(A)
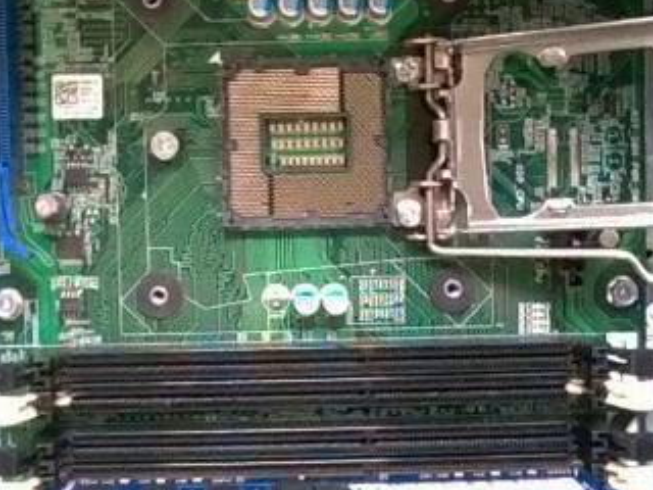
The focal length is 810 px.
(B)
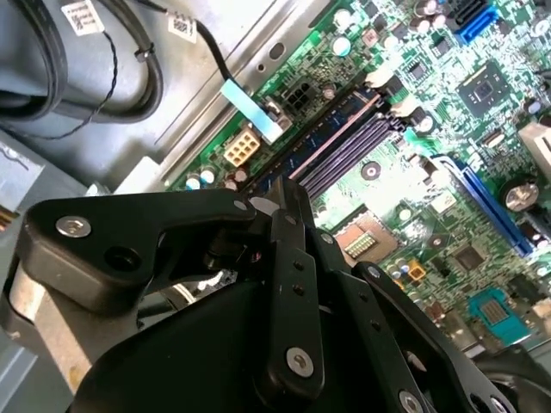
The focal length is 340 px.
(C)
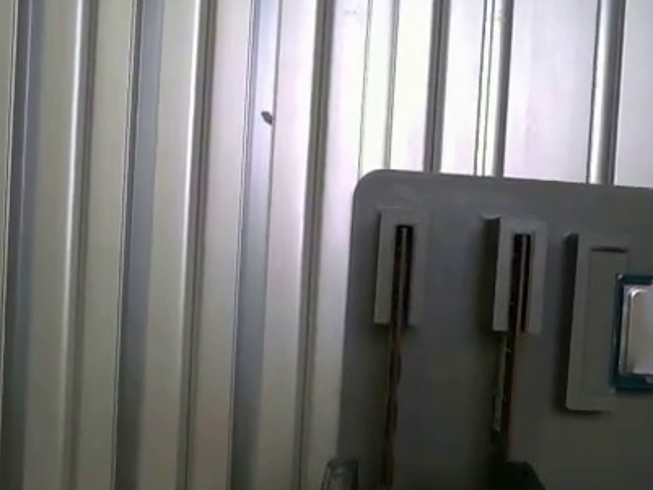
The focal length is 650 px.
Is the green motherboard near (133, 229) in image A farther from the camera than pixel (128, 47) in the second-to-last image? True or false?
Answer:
true
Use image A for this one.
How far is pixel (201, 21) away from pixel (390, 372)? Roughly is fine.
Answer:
approximately 10 centimetres
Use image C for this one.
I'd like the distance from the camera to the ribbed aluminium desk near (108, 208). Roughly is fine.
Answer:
approximately 23 centimetres
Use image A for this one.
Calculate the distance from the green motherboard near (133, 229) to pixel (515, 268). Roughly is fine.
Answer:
approximately 10 centimetres
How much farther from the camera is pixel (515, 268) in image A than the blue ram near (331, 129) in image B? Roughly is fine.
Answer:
5 centimetres
